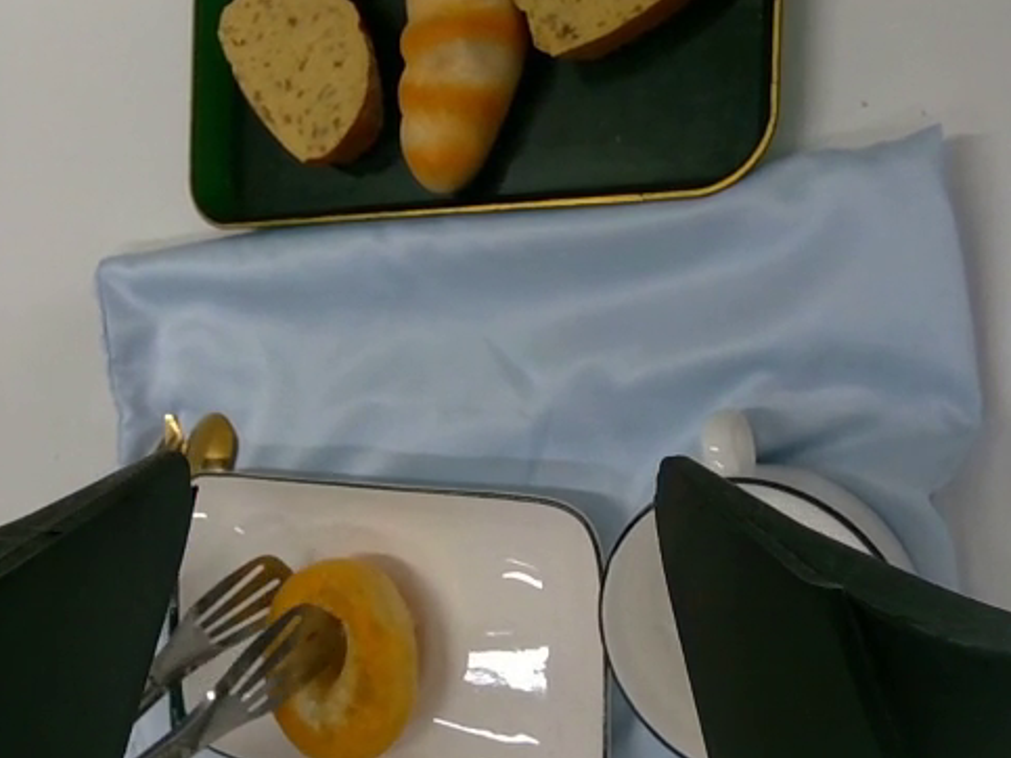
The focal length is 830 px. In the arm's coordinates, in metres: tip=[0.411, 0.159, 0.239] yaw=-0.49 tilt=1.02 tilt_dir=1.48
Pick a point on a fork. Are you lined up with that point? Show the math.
Fork: at (231, 612)
Going straight down, the gripper lands at: (698, 433)
Gap right in the picture ≈ -0.235 m
Gap up in the picture ≈ -0.098 m
Picture right, in the arm's axes = (cos(yaw), sin(yaw)) = (cos(-0.49), sin(-0.49)) = (0.882, -0.471)
Picture up, in the arm's axes = (-sin(yaw), cos(yaw)) = (0.471, 0.882)
Move = gap right * picture right + gap up * picture up = -0.235 * (0.882, -0.471) + (-0.098) * (0.471, 0.882) = (-0.253, 0.024) m
Goal = tip + move = (0.411, 0.159) + (-0.253, 0.024) = (0.158, 0.183) m
Length of the move = sqrt((-0.253)^2 + 0.024^2) = 0.254 m
Lined up (within 0.02 m)? 0.254 >= 0.02, so no
